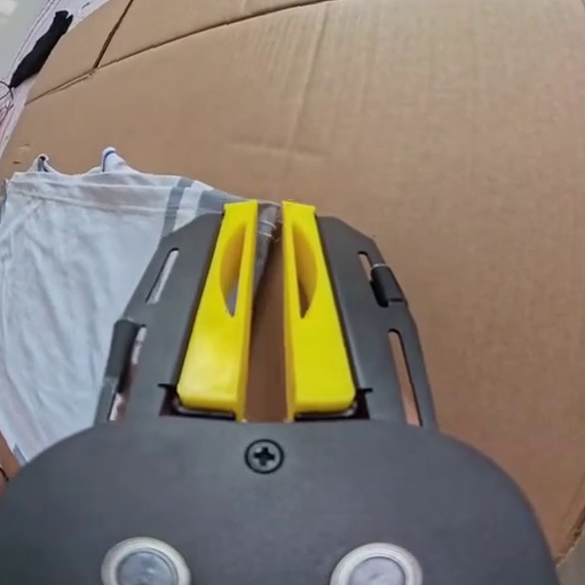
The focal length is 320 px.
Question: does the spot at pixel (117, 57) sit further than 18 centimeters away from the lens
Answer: yes

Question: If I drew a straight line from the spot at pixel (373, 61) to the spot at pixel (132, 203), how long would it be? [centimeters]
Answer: 28.9 centimeters

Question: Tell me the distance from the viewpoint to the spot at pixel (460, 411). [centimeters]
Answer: 18.2 centimeters

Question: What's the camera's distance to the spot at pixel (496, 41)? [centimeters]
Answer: 17.9 centimeters

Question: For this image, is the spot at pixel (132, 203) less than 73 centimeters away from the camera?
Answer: yes

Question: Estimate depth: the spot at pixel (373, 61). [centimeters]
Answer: 22.8 centimeters

